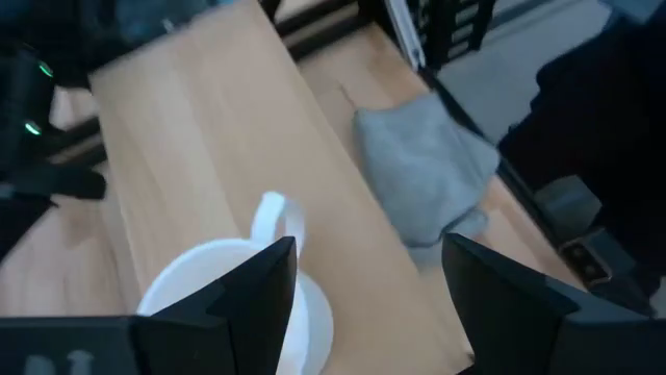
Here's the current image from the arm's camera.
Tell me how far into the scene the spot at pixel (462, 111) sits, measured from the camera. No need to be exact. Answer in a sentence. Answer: From the lens, the spot at pixel (462, 111) is about 441 mm away.
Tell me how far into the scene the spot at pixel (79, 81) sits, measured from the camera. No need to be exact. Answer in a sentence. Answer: From the lens, the spot at pixel (79, 81) is about 360 mm away.
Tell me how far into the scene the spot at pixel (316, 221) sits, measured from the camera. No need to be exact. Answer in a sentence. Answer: From the lens, the spot at pixel (316, 221) is about 261 mm away.
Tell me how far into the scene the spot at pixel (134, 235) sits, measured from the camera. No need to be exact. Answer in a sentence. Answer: From the lens, the spot at pixel (134, 235) is about 281 mm away.
